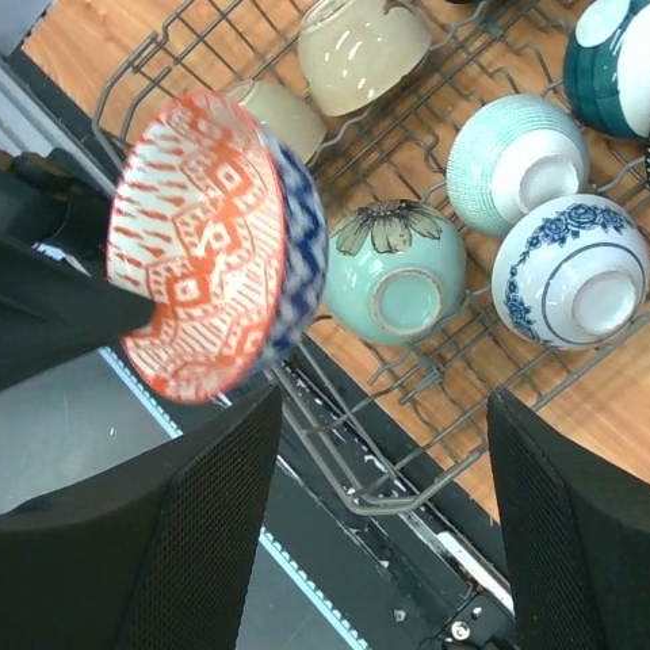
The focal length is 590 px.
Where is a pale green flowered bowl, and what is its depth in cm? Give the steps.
Pixel: (396, 267)
Opposite edges: (388, 343), (406, 201)
Apparent size = √((406 − 388)² + (343 − 201)²) = 143 px
Physical size ≈ 10.6 cm
Distance = focal length × physical size ÷ apparent size = 590 × 10.6 ÷ 143 = 43.7 cm
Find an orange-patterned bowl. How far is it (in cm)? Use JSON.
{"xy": [197, 236], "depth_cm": 25.2}
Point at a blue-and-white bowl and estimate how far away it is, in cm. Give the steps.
Pixel: (572, 263)
Opposite edges: (503, 319), (637, 230)
Apparent size = √((637 − 503)² + (319 − 230)²) = 161 px
Physical size ≈ 10.9 cm
Distance = focal length × physical size ÷ apparent size = 590 × 10.9 ÷ 161 = 39.9 cm
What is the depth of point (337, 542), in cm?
49.9
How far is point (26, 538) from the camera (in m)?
0.050
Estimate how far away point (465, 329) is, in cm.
48.9
